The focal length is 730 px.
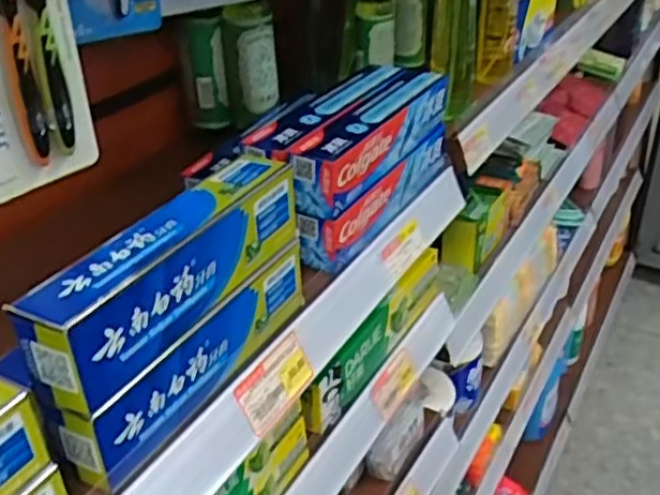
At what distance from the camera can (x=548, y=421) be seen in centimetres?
203.7

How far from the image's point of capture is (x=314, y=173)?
20.19 inches

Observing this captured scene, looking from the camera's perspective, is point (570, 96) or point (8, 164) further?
point (570, 96)

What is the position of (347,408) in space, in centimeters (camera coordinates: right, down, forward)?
(1.6, 14.2, 64.7)

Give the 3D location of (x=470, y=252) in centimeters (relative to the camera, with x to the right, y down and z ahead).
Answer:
(17.6, 0.6, 91.3)

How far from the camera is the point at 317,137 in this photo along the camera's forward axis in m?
0.539

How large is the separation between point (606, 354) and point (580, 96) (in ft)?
4.537

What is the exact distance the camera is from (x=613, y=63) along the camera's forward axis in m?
1.581

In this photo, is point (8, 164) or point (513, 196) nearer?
point (8, 164)

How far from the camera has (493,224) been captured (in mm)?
961

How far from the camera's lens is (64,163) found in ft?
1.398

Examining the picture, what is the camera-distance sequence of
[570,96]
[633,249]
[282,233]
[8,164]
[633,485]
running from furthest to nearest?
1. [633,249]
2. [633,485]
3. [570,96]
4. [282,233]
5. [8,164]

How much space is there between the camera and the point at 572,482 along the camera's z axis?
2.021 m

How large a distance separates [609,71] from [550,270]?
20.01 inches

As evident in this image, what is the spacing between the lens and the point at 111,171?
771 millimetres

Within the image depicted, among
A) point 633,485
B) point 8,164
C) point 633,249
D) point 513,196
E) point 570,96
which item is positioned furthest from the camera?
point 633,249

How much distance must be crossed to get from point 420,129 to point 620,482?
5.680ft

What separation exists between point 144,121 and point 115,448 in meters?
0.439

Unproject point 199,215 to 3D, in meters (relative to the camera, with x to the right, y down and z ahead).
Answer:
(-0.072, -0.017, 0.405)

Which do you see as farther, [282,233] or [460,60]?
[460,60]

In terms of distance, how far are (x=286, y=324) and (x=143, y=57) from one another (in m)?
0.332

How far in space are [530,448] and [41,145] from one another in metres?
1.800

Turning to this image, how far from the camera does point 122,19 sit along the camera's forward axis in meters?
0.585
